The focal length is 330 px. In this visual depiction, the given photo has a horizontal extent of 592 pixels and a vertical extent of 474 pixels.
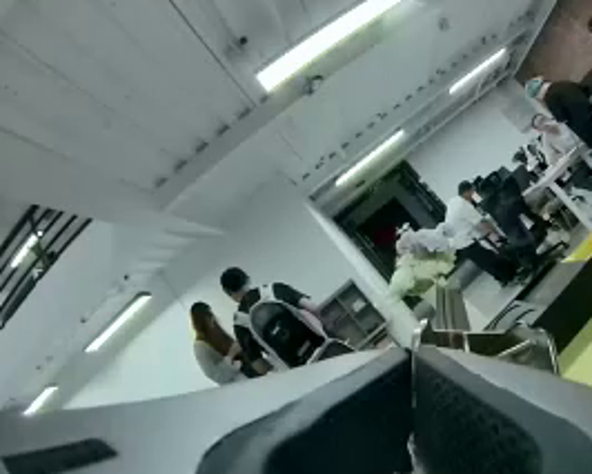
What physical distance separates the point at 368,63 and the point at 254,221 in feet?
7.620

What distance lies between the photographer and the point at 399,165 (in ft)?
15.933

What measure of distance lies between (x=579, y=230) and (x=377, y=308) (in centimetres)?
239.5

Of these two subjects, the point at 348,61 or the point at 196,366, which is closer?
the point at 348,61

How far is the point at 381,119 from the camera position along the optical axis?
465.7cm

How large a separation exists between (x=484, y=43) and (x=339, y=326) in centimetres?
472.0

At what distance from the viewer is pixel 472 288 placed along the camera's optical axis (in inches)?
180.80

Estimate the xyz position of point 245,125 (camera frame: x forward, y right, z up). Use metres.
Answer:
(2.997, -0.476, 0.972)

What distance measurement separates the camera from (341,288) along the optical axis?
12.566ft

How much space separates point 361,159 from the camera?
4.452 m

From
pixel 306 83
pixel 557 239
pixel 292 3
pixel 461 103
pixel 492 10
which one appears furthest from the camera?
pixel 461 103

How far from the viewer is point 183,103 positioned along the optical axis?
8.242ft

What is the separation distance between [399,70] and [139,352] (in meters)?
4.876

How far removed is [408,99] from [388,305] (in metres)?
3.040

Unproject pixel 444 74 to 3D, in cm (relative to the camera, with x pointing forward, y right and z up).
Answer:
(436.4, 214.5, 248.6)

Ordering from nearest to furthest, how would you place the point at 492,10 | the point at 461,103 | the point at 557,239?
the point at 557,239 → the point at 492,10 → the point at 461,103

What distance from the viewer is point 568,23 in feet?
10.205

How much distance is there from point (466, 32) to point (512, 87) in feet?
4.572

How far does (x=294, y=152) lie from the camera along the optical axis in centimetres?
418.3

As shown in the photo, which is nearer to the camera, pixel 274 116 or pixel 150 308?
pixel 274 116

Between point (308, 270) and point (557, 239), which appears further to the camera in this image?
point (308, 270)

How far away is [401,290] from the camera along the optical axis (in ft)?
2.620

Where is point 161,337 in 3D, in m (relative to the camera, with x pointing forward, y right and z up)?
(4.373, -1.709, -1.250)
